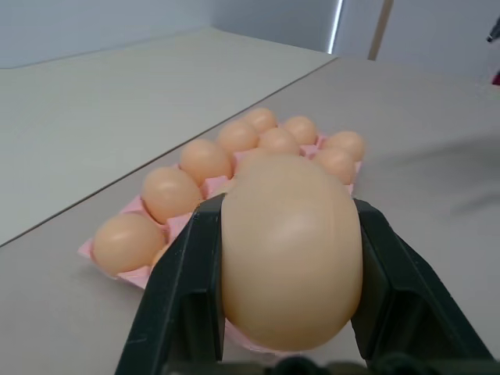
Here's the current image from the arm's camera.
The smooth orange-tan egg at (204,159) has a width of 4 cm.
